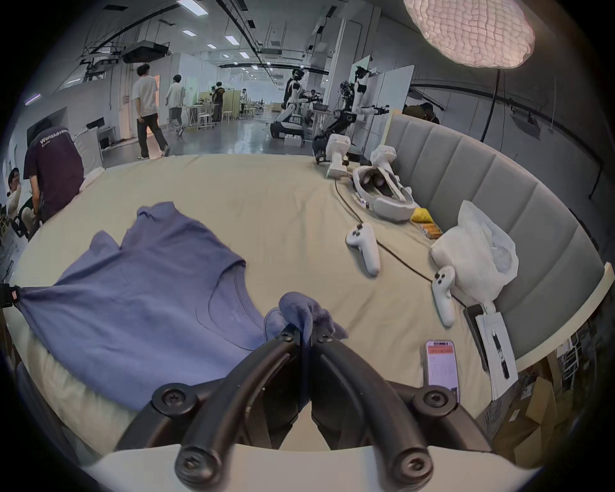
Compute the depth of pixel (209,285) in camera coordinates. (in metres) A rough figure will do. 0.27 metres
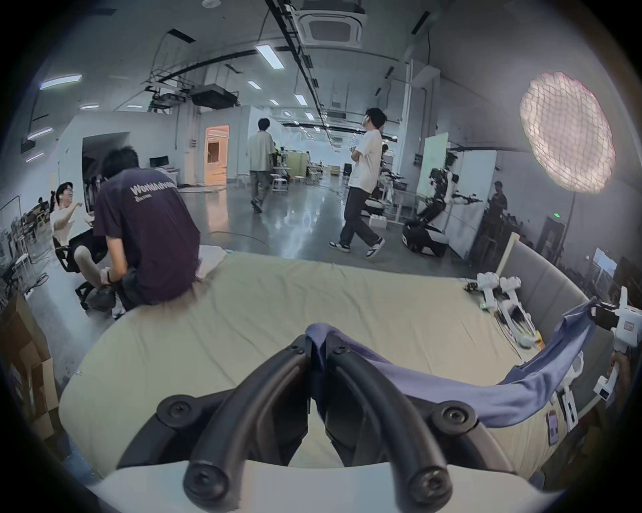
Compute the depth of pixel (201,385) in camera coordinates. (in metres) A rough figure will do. 0.34 metres
